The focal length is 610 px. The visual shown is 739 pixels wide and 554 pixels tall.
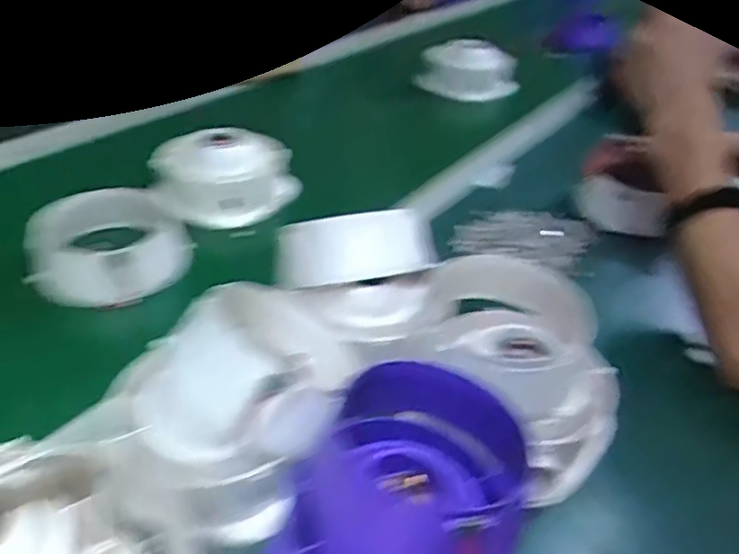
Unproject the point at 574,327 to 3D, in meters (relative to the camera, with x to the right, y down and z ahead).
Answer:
(0.148, 0.037, 0.439)

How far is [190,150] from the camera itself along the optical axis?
66.8 cm

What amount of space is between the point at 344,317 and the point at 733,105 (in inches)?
56.34

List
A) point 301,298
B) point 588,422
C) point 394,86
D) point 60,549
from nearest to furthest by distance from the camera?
point 60,549, point 588,422, point 301,298, point 394,86

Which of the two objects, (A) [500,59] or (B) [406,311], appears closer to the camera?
(B) [406,311]

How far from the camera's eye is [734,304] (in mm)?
471

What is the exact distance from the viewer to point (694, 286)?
52.4 centimetres

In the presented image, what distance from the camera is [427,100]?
111.3cm

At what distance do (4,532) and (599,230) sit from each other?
2.129ft

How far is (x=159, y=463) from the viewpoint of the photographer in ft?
1.20

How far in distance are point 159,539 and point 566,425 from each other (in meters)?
0.26

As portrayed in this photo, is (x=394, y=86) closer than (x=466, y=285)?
No

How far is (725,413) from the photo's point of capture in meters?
0.59

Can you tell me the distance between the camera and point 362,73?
3.768 feet

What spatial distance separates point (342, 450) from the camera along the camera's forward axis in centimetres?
34.4

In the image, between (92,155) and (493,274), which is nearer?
(493,274)

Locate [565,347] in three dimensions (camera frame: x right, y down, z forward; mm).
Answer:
(140, 51, 436)

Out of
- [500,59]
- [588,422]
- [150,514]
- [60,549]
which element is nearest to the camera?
[60,549]

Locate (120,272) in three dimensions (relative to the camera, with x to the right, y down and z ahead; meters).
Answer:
(-0.220, -0.004, 0.538)

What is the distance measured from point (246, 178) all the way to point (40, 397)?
0.44 m

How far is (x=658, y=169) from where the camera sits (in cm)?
60.0

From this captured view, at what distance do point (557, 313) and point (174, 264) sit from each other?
0.35 m

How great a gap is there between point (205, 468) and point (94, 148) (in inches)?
22.12
